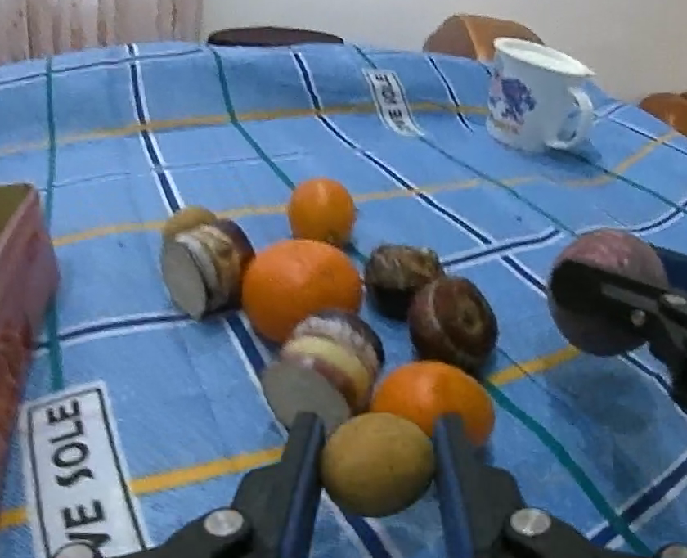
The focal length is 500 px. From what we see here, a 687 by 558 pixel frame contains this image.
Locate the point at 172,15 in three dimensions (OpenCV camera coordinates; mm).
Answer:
(-788, -1189, 1947)

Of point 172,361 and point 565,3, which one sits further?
point 565,3

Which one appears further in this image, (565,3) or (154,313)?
(565,3)

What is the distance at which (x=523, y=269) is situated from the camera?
261mm

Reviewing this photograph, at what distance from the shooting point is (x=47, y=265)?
0.656 feet

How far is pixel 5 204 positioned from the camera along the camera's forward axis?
197 mm

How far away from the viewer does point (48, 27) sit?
118.0 cm

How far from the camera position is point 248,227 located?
267mm

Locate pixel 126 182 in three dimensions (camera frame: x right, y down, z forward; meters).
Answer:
(-0.141, -0.063, 0.300)

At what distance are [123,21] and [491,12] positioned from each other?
1.74 metres

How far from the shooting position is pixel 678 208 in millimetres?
363

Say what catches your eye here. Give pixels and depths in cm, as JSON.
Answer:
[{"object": "open pink tin", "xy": [9, 316], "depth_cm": 15.5}, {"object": "small tan fruit", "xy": [377, 465], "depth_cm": 10.2}]

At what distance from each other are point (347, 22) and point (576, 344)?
251.1 cm

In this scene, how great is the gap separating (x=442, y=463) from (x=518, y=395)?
10.0cm

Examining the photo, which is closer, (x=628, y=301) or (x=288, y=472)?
(x=288, y=472)

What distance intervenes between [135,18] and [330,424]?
2110mm

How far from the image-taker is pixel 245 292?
0.19m

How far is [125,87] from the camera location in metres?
0.38
